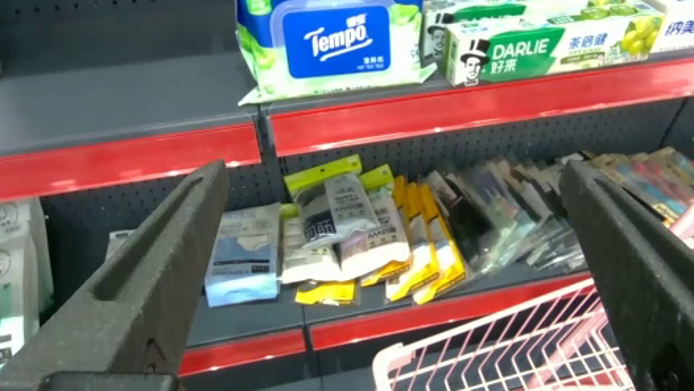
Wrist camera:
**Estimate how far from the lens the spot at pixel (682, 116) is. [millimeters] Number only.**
970

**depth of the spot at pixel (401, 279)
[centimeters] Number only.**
73.4

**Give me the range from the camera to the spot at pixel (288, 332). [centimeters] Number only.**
72.3

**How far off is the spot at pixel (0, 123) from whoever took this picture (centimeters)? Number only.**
42.9

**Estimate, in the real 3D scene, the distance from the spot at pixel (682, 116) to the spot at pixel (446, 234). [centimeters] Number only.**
66.9

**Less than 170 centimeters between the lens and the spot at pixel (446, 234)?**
yes

